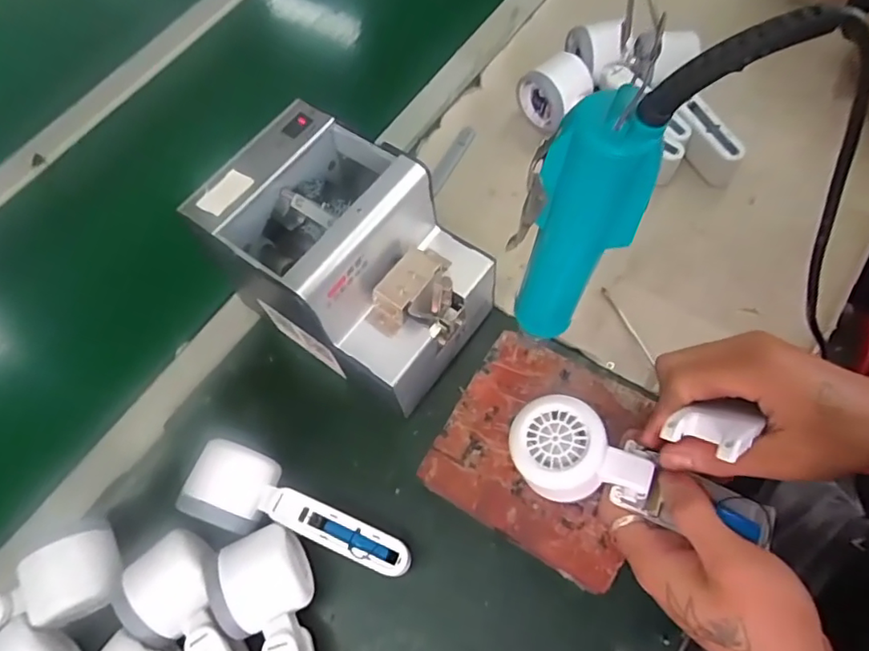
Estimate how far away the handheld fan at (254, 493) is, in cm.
40.4
